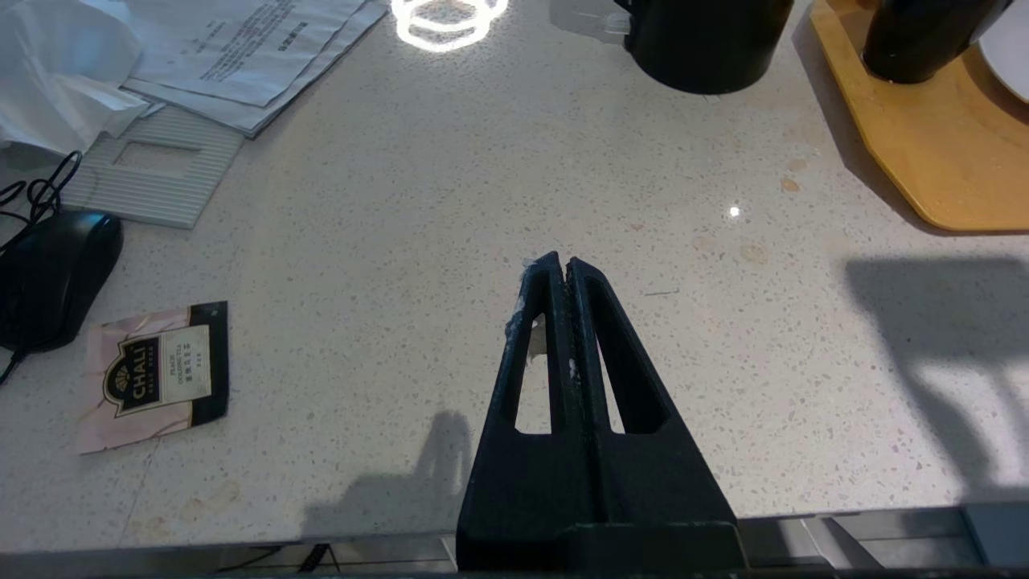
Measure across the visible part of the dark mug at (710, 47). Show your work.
True size ≈ 13.0 cm
Endpoints: (625, 47), (775, 47)
Size in the image = 775 - 625 = 150 px
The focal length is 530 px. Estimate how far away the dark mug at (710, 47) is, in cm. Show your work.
Depth = focal length * true size / size in the image = 530 * 13.0 / 150 = 45.9 cm
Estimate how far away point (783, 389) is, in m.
0.341
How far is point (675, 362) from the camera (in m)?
0.350
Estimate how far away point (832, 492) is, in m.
0.310
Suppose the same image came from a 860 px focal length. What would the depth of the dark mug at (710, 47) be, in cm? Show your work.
Depth = focal length * true size / size in the image = 860 * 13.0 / 150 = 74.5 cm
